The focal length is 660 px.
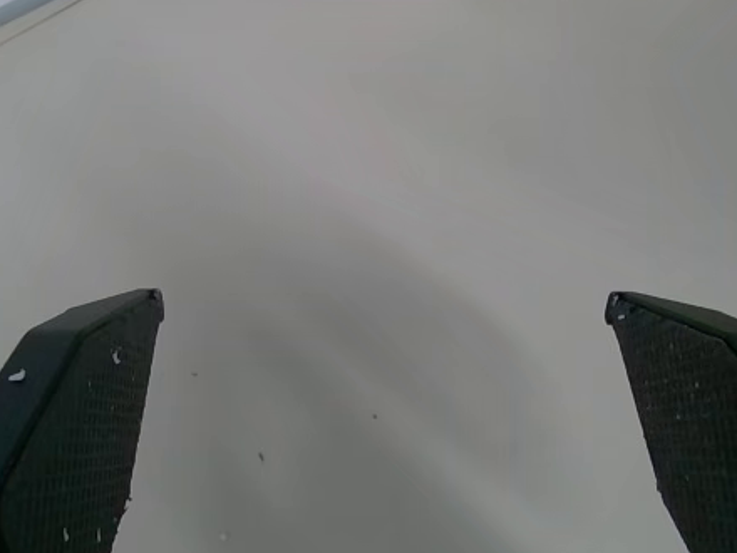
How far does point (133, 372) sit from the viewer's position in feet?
0.29

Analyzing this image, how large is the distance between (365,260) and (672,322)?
0.455ft

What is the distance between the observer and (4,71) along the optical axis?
28.1 centimetres

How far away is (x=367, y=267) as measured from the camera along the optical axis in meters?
0.22

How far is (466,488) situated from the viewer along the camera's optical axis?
0.578 ft

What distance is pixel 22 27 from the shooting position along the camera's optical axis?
0.29m

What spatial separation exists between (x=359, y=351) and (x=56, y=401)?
14.1 cm

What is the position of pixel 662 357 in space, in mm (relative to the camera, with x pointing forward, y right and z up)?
(91, 39, -11)

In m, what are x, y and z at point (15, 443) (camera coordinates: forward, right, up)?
(0.059, -0.033, -0.015)

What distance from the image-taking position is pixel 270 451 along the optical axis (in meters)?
0.18

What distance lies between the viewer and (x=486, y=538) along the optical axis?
16.5cm

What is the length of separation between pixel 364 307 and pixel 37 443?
153 millimetres

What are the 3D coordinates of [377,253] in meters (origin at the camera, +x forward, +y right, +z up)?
(0.222, 0.003, 0.008)

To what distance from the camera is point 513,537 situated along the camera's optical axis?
16.2 cm

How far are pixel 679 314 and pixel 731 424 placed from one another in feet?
0.06

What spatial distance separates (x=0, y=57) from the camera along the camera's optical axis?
0.28 m
